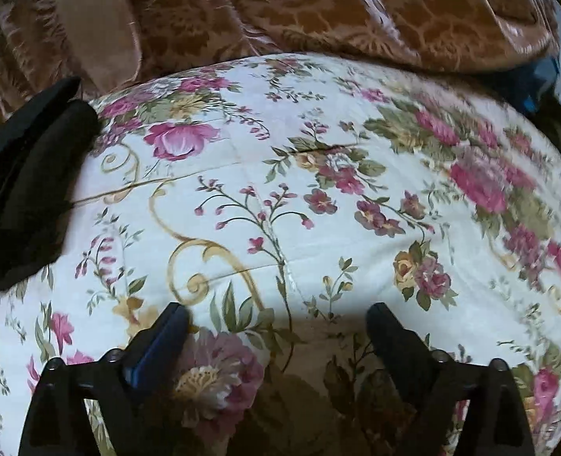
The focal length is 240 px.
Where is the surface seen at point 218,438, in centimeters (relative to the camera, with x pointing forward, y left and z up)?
(6.6, 2.4, -8.2)

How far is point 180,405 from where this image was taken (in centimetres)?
7.3

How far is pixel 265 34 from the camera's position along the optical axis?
33.0 centimetres

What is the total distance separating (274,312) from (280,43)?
444mm

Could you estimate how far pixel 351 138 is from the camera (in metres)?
0.178

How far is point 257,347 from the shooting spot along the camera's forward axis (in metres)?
0.091

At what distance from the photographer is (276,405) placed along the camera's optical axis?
77 millimetres

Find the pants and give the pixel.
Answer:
(18,181)

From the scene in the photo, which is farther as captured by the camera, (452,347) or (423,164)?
(423,164)

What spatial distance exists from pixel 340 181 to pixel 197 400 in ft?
0.471

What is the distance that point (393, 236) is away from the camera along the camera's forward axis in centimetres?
12.4

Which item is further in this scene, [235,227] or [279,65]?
[279,65]

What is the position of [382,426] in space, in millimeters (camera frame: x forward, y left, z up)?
(69, -43, -82)

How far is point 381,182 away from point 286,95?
0.141 metres

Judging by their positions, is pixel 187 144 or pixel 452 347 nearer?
pixel 452 347

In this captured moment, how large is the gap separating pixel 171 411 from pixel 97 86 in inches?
17.60

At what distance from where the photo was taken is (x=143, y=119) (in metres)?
0.199

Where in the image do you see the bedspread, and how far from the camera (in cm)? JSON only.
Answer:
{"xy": [321, 205], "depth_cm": 13.7}

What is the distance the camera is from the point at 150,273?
0.108m
